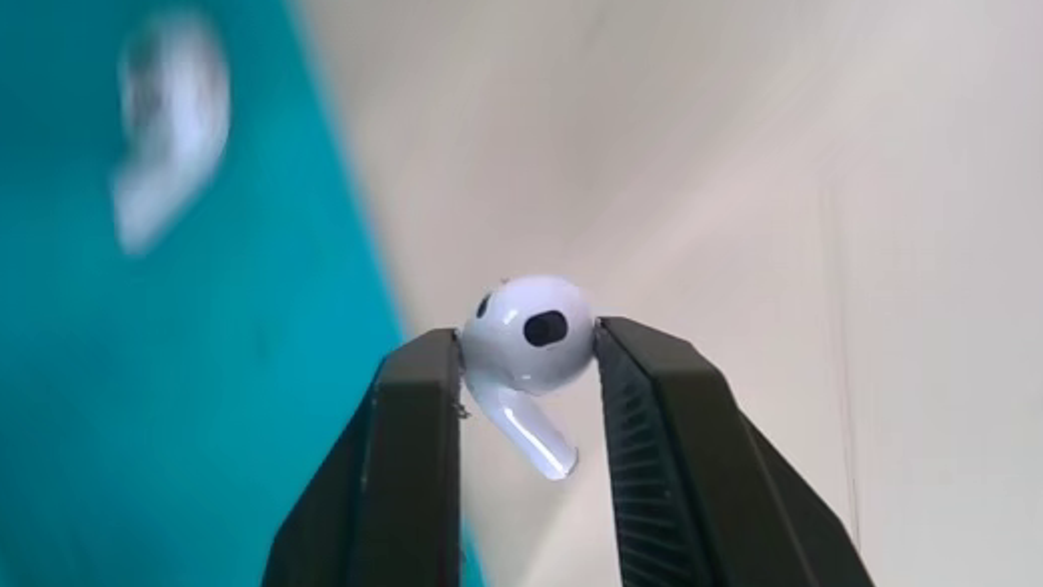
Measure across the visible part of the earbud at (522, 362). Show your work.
Actual size: about 2.3 cm
Edges: (512, 439), (535, 276)
Apparent size = sqrt((535 - 512)^2 + (439 - 276)^2) = 165 px
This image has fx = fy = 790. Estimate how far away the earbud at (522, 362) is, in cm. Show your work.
Distance from the camera = focal length * actual size / apparent size = 790 * 2.3 / 165 = 11.0 cm
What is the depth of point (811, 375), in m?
0.196
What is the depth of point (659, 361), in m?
0.081
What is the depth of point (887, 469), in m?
0.202
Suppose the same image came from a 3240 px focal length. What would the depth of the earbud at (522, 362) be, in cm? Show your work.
Distance from the camera = focal length * actual size / apparent size = 3240 * 2.3 / 165 = 45.2 cm
